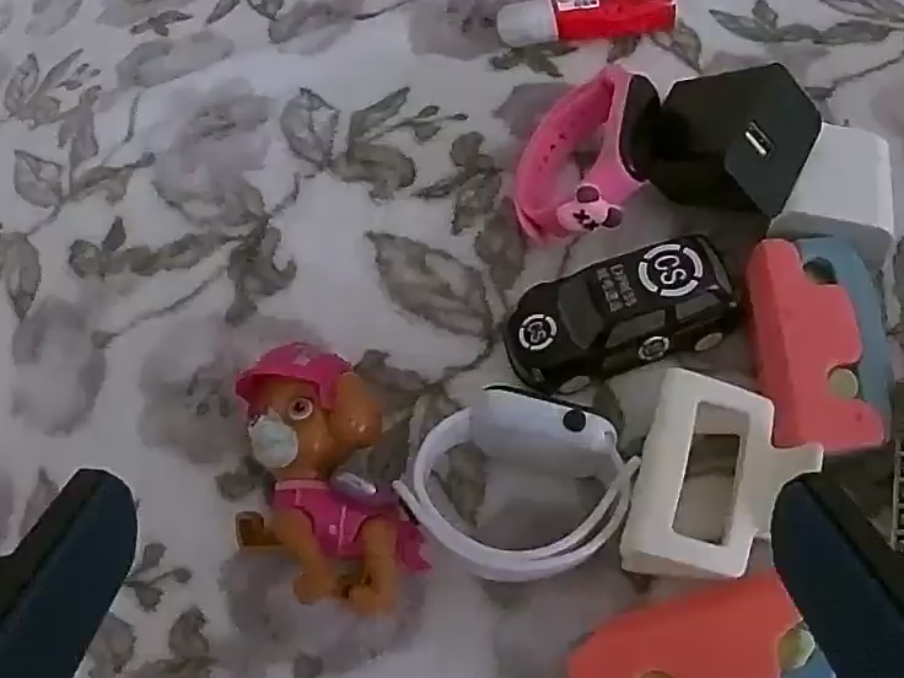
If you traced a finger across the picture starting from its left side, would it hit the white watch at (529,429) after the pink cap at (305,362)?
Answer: yes
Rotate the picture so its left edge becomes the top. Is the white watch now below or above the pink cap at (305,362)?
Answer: below
